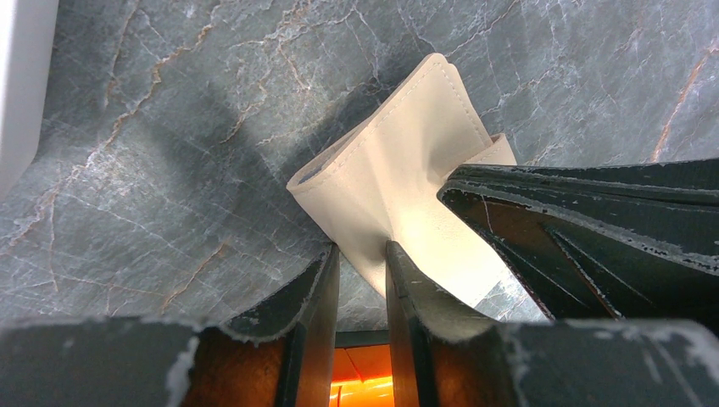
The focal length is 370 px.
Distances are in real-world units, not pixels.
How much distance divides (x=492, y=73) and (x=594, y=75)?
67mm

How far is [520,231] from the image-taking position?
0.120m

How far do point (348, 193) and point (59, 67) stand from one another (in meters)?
0.088

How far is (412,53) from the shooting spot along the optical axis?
0.452 feet

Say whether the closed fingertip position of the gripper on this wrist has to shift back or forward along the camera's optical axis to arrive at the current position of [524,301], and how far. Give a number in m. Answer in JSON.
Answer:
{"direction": "forward", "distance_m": 0.069}

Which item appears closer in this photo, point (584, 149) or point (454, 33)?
point (454, 33)

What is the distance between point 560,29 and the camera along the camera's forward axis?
163 mm

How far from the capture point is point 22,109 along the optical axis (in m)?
0.097

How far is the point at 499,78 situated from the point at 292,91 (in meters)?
0.091

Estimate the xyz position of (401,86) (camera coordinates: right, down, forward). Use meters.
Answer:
(0.012, -0.040, 0.123)

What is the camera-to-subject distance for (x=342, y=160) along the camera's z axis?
0.120m

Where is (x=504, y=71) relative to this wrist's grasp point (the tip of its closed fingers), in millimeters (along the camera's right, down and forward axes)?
(62, -76, 9)

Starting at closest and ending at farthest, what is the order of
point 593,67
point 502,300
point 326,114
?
point 326,114
point 593,67
point 502,300

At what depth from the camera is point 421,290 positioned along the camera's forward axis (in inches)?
3.69

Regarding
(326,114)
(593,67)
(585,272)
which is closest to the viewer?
(585,272)

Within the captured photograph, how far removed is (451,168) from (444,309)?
0.076m

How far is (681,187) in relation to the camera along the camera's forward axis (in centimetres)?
9.3

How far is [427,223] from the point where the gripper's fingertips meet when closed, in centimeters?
3.0

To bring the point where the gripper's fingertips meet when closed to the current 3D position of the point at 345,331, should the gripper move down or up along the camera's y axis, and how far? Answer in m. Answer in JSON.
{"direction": "down", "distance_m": 0.040}

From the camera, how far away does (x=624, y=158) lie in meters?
0.213

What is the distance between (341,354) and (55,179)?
115mm

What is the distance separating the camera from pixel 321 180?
120 millimetres

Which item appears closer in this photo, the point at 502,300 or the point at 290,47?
the point at 290,47

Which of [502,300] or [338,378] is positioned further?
[502,300]

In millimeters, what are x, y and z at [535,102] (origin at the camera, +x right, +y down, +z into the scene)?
(80, -48, 171)

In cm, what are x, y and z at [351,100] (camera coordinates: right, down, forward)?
(-0.5, -3.8, 13.4)
